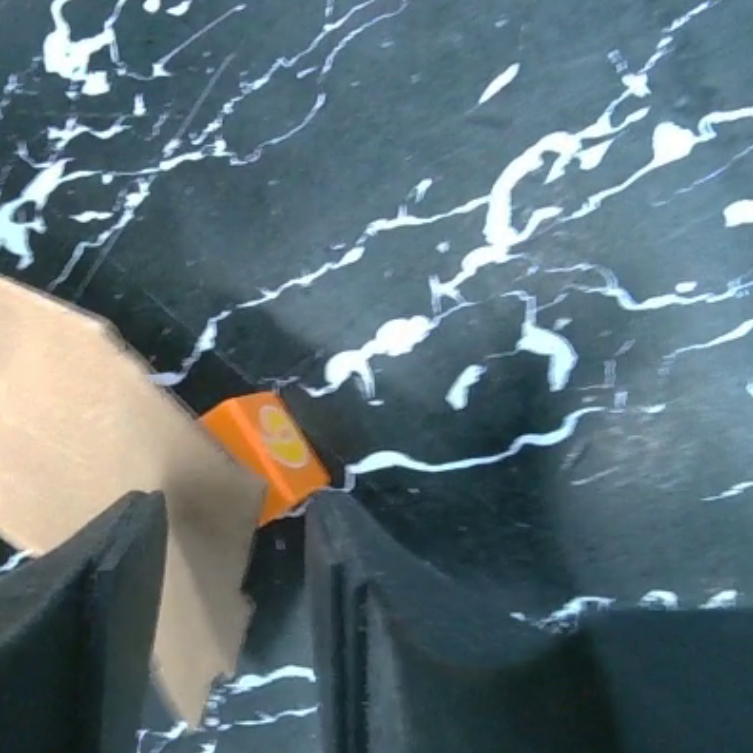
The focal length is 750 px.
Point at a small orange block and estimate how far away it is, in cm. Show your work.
Pixel: (255, 426)
Opposite edges: (236, 398), (297, 504)
Apparent size = √((297 - 236)² + (504 - 398)²) = 122 px
Actual size ≈ 2.7 cm
Distance from the camera = focal length × actual size / apparent size = 750 × 2.7 / 122 = 16.6 cm
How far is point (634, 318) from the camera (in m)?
0.165
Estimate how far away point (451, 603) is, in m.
0.083
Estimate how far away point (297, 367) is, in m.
0.193
